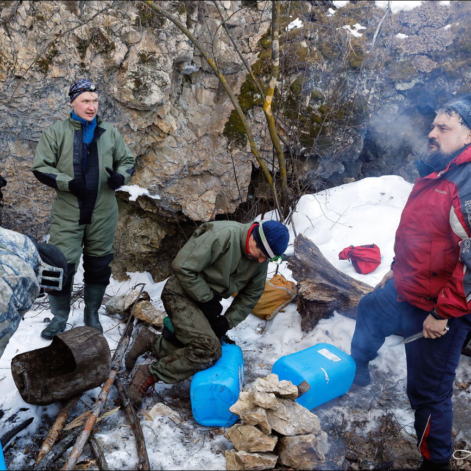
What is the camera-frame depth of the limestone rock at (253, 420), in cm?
231.8
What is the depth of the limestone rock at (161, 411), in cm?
268.4
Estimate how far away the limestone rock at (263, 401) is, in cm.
235.0
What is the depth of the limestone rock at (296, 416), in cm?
235.7
